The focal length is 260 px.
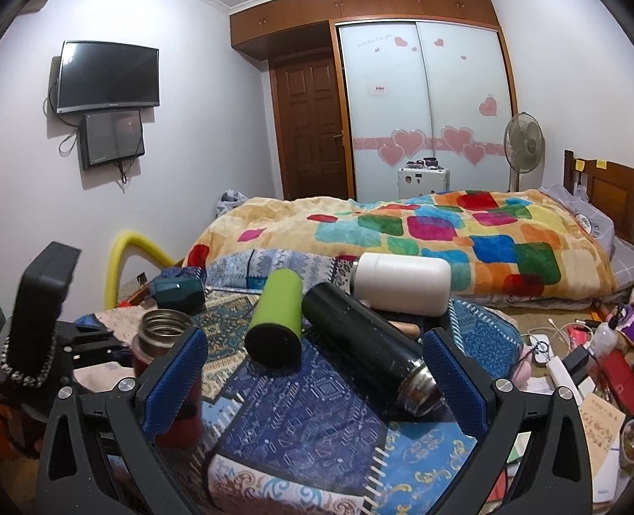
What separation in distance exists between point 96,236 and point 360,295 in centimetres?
134.5

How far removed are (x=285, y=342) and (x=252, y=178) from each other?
8.065 feet

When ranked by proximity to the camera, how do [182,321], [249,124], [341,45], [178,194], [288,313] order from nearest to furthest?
1. [182,321]
2. [288,313]
3. [178,194]
4. [341,45]
5. [249,124]

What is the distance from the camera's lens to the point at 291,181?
9.595 feet

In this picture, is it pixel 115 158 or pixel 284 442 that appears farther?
pixel 115 158

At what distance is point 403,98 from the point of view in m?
1.73

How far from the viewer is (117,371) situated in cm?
26.3

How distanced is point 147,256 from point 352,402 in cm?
151.3

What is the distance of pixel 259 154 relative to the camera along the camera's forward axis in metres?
2.61

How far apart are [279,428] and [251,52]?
309.8 cm

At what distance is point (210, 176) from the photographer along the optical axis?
6.093ft

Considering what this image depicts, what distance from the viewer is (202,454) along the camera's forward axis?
16.7 centimetres

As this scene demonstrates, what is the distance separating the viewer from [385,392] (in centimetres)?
20.3

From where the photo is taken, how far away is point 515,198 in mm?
832

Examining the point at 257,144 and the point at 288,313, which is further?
the point at 257,144

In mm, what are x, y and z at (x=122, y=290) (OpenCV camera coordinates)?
(-1081, 179, 1122)

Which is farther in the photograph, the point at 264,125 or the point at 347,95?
the point at 264,125

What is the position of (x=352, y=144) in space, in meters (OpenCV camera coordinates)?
(0.307, -0.966, 2.025)

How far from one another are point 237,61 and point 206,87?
2.277 ft

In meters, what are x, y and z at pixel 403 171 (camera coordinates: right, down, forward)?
(0.616, -0.613, 1.685)

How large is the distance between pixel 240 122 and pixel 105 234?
5.618 ft

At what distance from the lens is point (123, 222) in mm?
1121

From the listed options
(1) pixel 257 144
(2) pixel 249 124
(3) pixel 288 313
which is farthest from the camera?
(1) pixel 257 144
